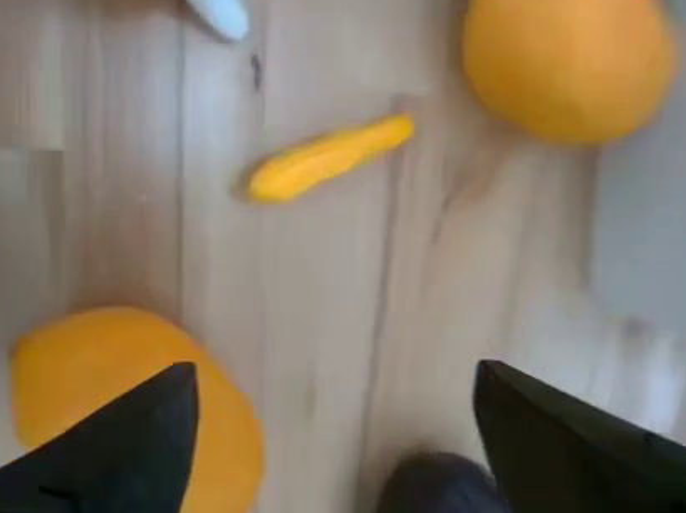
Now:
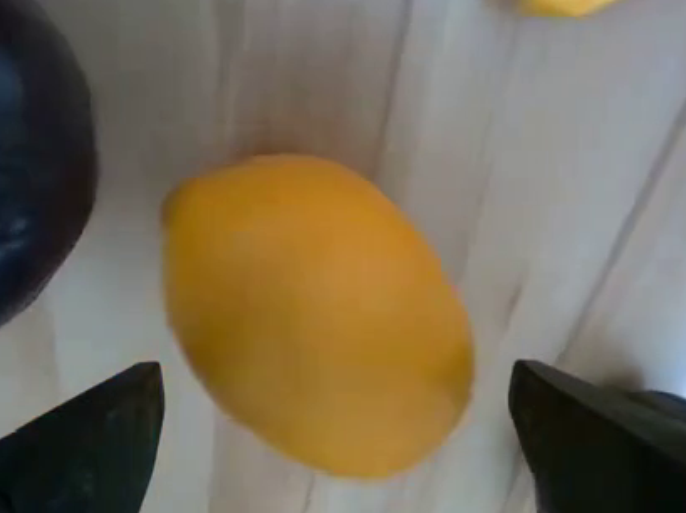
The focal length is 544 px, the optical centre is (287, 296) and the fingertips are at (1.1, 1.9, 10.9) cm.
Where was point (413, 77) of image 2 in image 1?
[194, 249]
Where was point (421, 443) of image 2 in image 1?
[234, 510]
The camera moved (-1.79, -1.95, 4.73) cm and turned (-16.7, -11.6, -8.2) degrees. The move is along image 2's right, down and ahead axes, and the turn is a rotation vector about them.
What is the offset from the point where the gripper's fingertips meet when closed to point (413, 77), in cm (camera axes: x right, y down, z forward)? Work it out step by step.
Same point in image 1: (194, 249)
Lens distortion: small
With the camera's turn undone = (194, 249) rotated by (16.7, 11.6, 8.2) degrees = (323, 76)
Parallax in x = 323 − 413 = -90 px
Pixels from centre = 323 − 287 = 36 px
Depth = (focal length × move right − pixels from centre × move ahead) ÷ parallax = (544 × (-1.79) − 36 × 4.73) ÷ (-90) = (-973.76 − 170.28) ÷ (-90) = -1144.04 ÷ (-90) = 12.7 cm
Right of the camera = (x − centre x) × depth ÷ focal length = (413 − 287) × 12.7 ÷ 544 = 2.9 cm
Down from the camera = (y − centre y) × depth ÷ focal length = (77 − 296) × 12.7 ÷ 544 = -5.1 cm
Offset = (right, down, depth) − fingertips = (2.9, -5.1, 12.7) − (1.1, 1.9, 10.9) = (1.8, -7.0, 1.8) cm
If I closed now, would that point be between the fingertips? no
